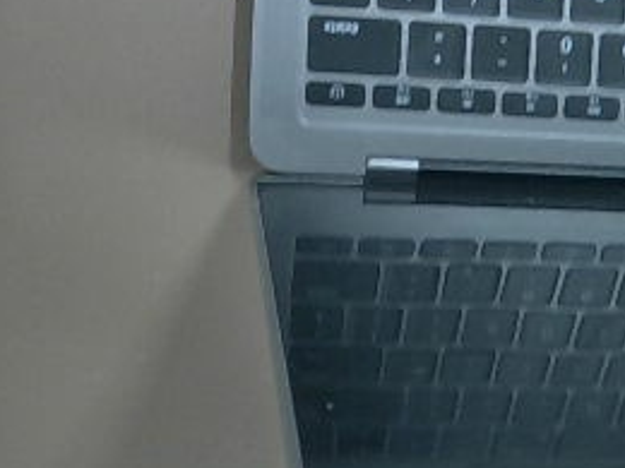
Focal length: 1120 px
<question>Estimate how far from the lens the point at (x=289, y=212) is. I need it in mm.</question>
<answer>296</answer>
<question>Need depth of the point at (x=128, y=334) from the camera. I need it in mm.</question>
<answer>320</answer>
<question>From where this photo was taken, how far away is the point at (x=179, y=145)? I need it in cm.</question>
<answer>31.7</answer>
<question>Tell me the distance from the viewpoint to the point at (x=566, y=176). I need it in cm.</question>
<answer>32.5</answer>
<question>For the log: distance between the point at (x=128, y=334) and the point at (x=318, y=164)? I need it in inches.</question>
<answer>2.8</answer>
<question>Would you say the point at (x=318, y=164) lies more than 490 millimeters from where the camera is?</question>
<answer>no</answer>
